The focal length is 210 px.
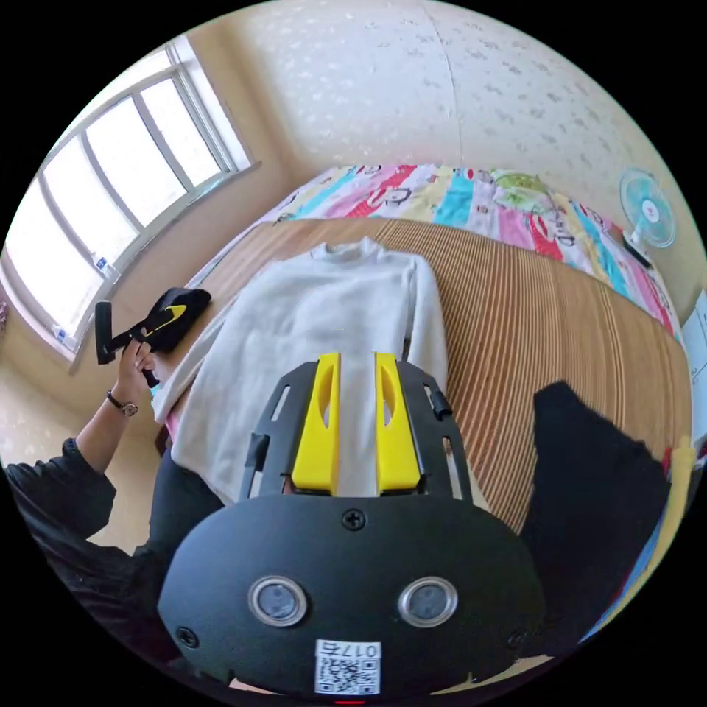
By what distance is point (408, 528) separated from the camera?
0.041 m

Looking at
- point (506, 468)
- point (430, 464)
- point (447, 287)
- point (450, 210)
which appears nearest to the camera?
point (430, 464)

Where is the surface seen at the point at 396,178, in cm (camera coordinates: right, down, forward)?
(21.8, -87.9, 76.4)

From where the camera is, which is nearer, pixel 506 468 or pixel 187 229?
pixel 506 468

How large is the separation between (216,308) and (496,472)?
0.801 metres

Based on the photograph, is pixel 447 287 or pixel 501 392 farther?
pixel 447 287

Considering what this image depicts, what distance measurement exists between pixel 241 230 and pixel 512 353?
5.150ft

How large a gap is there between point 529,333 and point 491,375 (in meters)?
0.136

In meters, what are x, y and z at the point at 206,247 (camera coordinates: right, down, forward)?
(-0.909, -0.699, 0.989)

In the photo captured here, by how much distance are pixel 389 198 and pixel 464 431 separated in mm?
831

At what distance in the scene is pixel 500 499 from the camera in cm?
20.6

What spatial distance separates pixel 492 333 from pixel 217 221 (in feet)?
5.059

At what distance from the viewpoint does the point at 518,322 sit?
32.2cm

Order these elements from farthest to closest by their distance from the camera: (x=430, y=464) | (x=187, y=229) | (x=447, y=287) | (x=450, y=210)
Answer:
(x=187, y=229)
(x=450, y=210)
(x=447, y=287)
(x=430, y=464)

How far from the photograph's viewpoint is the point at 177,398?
431 millimetres

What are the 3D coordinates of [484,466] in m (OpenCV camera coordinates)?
(0.189, 0.153, 0.237)

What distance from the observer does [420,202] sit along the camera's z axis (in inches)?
23.71

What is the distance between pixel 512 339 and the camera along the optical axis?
0.311 metres

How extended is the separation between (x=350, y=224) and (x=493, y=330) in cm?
55.5

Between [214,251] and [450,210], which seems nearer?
[450,210]

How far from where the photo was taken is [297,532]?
40 millimetres

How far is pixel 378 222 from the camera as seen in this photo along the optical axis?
574mm

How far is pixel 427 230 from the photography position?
505 mm
